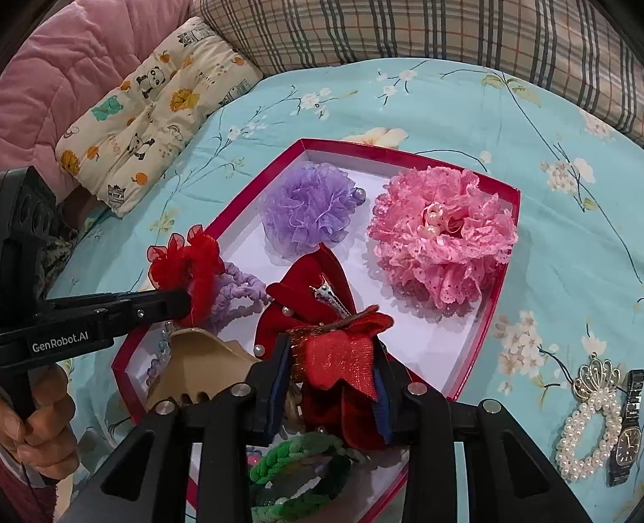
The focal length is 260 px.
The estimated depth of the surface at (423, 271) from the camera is 0.128 metres.
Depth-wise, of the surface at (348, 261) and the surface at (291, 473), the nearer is the surface at (291, 473).
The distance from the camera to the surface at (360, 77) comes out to 0.299 metres.
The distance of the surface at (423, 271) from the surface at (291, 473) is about 0.133 metres.
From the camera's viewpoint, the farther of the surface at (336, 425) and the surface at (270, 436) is the surface at (336, 425).
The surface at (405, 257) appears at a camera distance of 0.134 metres.
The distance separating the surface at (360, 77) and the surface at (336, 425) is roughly 0.398 metres.
